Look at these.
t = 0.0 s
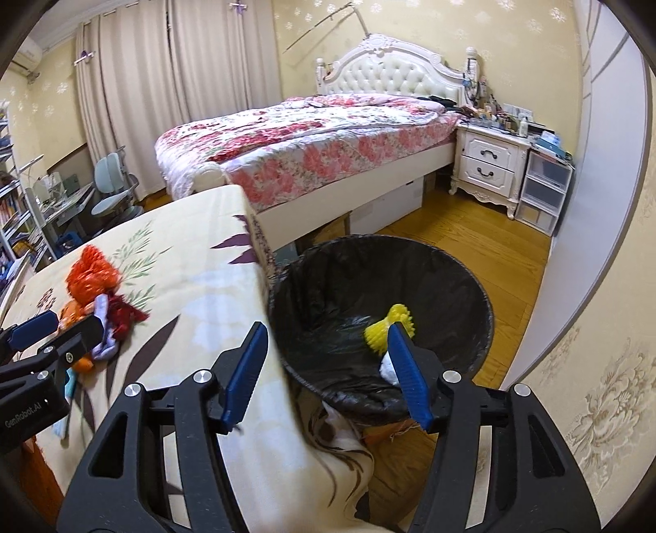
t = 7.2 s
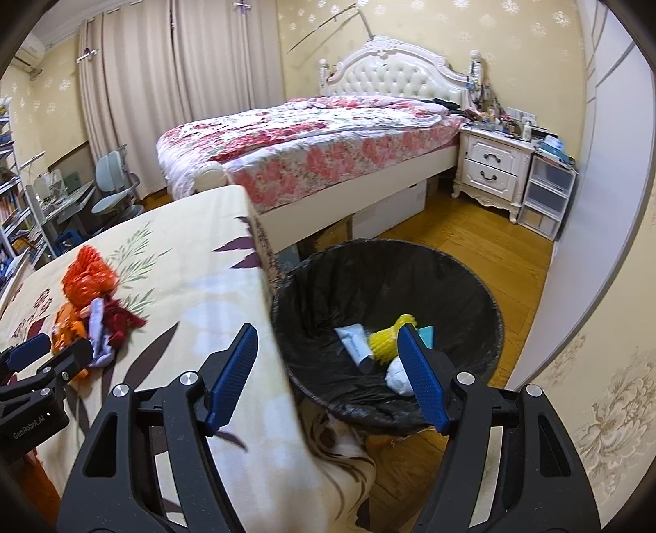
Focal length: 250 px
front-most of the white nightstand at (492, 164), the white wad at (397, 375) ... The white wad.
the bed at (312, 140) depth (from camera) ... 0.80 metres.
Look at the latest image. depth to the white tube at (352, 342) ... 0.34 metres.
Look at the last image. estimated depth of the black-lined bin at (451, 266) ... 0.32 metres.
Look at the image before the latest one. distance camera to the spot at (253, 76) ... 2.37 metres.
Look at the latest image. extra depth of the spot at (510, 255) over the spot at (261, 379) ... 0.99 metres.
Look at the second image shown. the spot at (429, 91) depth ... 1.62 metres.
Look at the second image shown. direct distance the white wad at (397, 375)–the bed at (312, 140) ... 0.78 metres.
